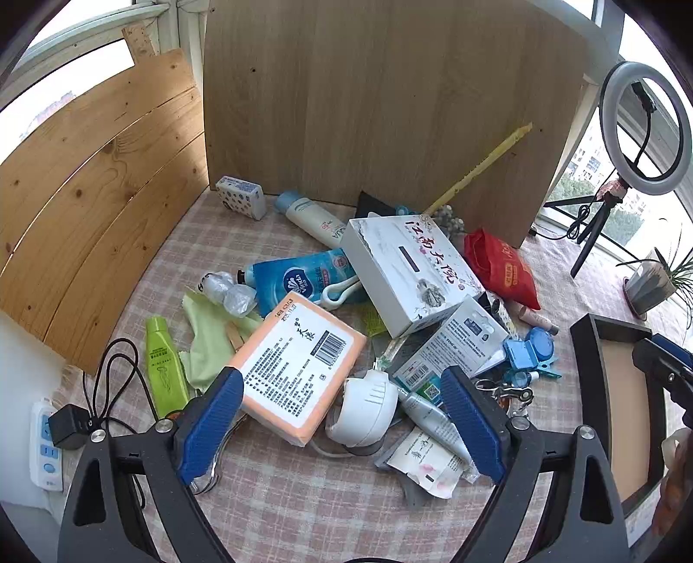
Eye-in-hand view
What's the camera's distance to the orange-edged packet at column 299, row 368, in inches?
~7.8 in.
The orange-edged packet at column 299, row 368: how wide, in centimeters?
~8.2 cm.
